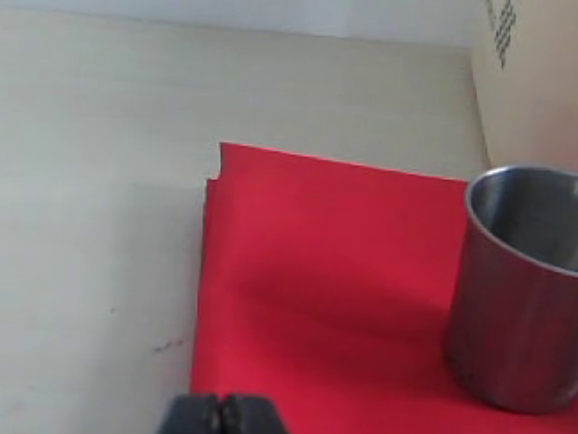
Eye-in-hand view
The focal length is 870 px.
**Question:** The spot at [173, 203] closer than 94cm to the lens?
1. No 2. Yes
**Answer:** 2. Yes

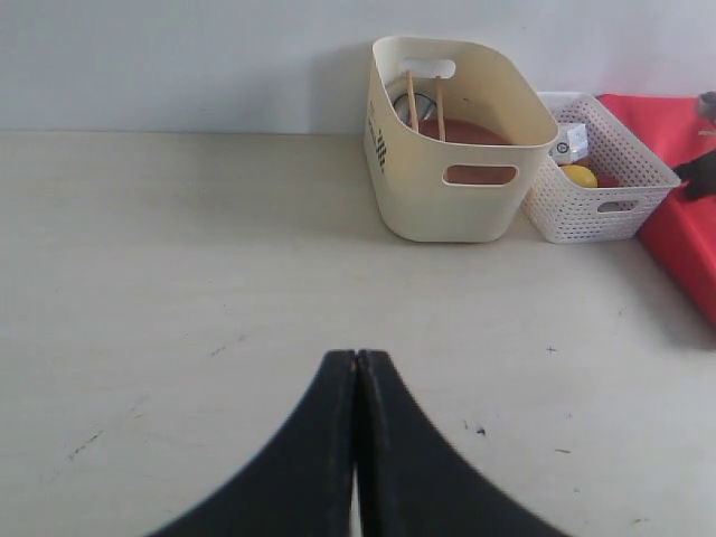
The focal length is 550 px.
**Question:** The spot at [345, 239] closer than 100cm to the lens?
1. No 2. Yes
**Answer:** 2. Yes

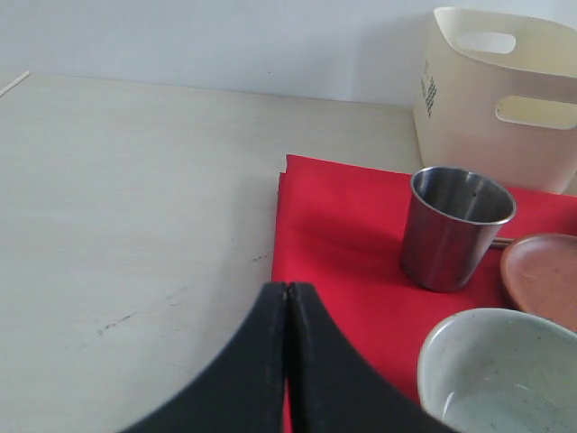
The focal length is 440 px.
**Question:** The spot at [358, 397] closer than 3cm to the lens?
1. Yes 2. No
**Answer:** 2. No

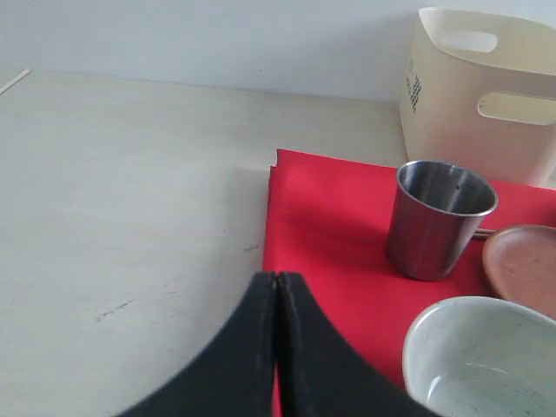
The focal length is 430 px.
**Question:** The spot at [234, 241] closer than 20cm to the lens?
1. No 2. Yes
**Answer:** 1. No

